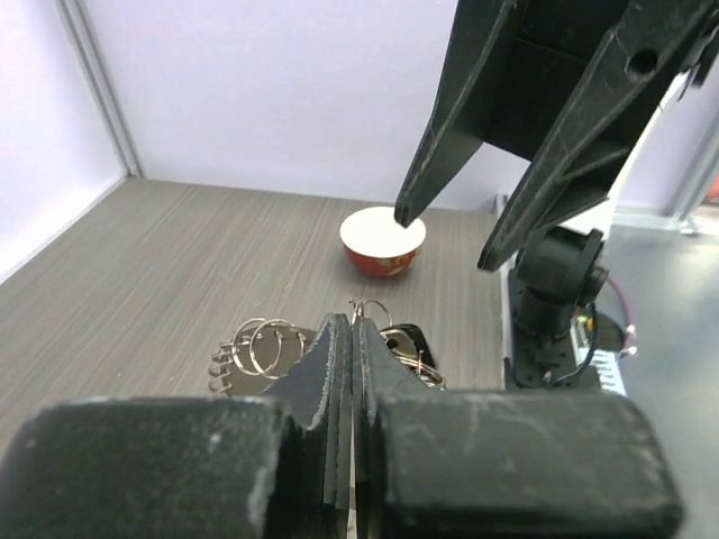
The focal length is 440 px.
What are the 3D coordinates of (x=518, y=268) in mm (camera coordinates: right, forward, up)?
(169, 471, 3)

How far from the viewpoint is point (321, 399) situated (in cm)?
7.8

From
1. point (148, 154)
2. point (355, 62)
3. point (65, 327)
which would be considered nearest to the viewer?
point (65, 327)

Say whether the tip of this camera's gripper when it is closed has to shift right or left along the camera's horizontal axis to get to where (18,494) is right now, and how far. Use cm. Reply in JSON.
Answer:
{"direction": "left", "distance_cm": 2.0}

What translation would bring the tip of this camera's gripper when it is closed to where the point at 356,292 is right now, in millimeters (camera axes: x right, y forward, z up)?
(-2, 454, -10)

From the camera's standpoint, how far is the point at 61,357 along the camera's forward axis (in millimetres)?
523

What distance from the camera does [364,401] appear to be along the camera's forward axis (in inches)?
3.02

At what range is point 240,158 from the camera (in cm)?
82.7

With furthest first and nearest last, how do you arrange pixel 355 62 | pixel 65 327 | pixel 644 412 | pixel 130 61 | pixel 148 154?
pixel 148 154 > pixel 130 61 > pixel 355 62 > pixel 65 327 > pixel 644 412

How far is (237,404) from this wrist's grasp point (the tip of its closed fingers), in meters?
0.116

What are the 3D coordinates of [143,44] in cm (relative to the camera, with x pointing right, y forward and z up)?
(-36.0, 72.4, 37.7)

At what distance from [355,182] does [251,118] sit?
214 millimetres

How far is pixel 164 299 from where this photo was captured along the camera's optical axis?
596mm

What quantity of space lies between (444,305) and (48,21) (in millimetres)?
747

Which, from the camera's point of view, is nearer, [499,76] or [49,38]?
[499,76]

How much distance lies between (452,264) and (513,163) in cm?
23.1

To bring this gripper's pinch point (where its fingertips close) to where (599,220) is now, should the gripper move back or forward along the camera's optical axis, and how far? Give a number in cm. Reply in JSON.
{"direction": "forward", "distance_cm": 29.3}

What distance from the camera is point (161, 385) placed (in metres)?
0.491

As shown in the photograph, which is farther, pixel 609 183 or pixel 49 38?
pixel 49 38

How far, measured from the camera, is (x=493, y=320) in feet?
1.837

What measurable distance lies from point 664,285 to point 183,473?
0.715 metres

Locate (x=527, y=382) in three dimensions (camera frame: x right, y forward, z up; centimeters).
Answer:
(18.2, 47.9, -12.1)

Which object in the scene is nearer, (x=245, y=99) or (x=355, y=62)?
(x=355, y=62)

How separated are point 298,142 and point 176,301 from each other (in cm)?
35.5

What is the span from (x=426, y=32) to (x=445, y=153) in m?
0.540

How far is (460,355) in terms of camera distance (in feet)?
1.700

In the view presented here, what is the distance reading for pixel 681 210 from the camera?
0.704 meters
